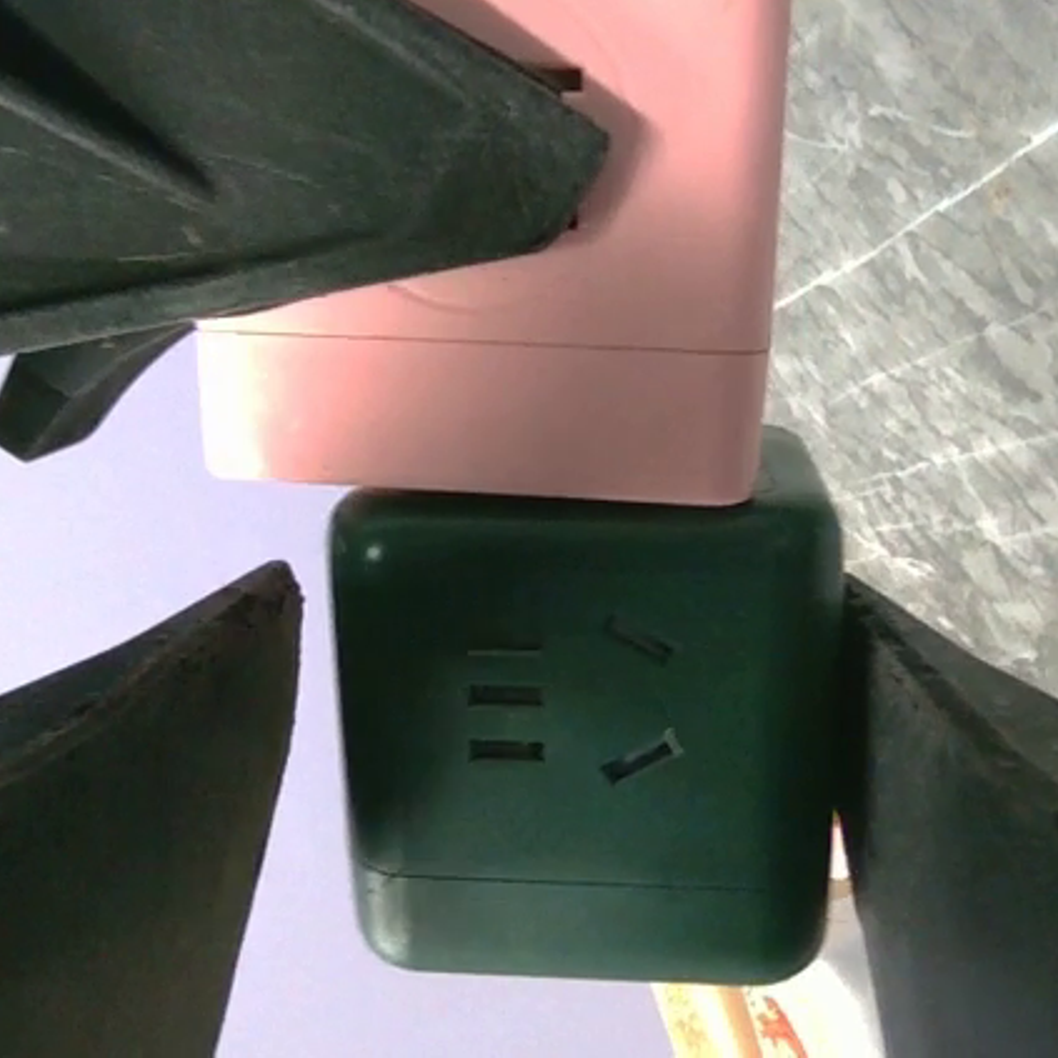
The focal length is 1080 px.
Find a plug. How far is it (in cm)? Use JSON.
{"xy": [581, 644], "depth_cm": 11.3}
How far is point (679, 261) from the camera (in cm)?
10.5
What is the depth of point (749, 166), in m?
0.103
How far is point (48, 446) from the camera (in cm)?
19.5
